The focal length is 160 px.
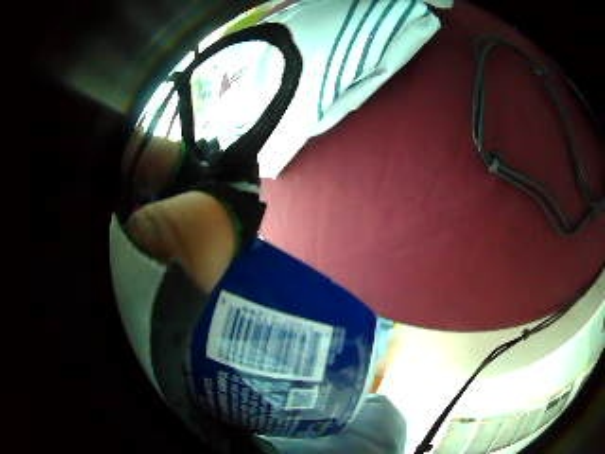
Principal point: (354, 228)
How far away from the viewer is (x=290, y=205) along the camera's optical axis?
0.763 feet

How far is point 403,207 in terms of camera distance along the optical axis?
0.133 metres

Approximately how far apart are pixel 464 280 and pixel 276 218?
318 mm

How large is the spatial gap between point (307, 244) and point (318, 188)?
0.118 meters

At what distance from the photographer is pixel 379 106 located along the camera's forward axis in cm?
9.9

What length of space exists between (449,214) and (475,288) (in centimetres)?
9.1

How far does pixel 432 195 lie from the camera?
0.371 feet

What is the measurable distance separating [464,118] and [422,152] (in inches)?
1.72

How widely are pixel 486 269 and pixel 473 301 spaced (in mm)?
51

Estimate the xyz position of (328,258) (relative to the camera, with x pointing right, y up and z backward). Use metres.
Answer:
(-0.042, -0.047, -0.243)

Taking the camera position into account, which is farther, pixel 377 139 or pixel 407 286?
pixel 407 286

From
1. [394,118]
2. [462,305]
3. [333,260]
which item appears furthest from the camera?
[333,260]

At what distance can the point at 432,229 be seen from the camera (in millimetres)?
127

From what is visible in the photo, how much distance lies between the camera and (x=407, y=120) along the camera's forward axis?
0.095 meters

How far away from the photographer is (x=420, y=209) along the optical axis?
0.124 meters

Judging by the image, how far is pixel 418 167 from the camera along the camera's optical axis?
0.109 metres

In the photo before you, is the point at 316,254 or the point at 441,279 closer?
the point at 441,279

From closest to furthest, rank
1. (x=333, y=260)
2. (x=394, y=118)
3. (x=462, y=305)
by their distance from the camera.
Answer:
(x=394, y=118) → (x=462, y=305) → (x=333, y=260)

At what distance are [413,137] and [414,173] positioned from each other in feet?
0.095

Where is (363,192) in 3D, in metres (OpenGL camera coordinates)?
(0.009, 0.036, -0.148)

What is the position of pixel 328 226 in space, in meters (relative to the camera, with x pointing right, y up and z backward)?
(-0.035, 0.004, -0.203)

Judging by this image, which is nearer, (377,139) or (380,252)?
(377,139)

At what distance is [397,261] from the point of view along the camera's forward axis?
16.7 cm
